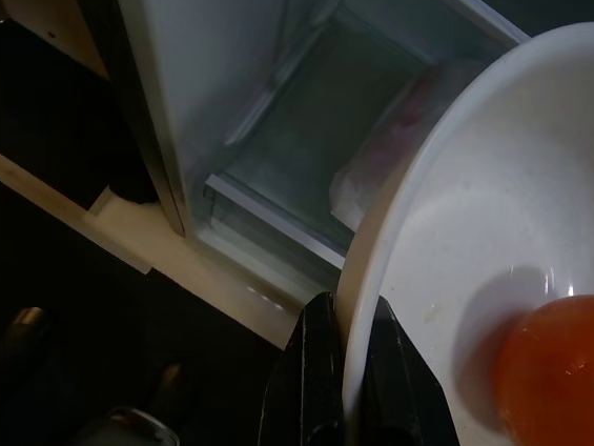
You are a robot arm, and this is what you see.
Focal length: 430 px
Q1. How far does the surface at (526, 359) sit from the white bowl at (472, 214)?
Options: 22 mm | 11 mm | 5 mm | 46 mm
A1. 46 mm

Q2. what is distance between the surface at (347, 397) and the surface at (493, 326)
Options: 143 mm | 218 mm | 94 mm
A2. 94 mm

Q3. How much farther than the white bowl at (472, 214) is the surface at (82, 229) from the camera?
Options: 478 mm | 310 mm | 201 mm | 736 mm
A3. 478 mm

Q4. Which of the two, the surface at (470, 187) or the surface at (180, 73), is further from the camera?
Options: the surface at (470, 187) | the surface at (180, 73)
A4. the surface at (180, 73)

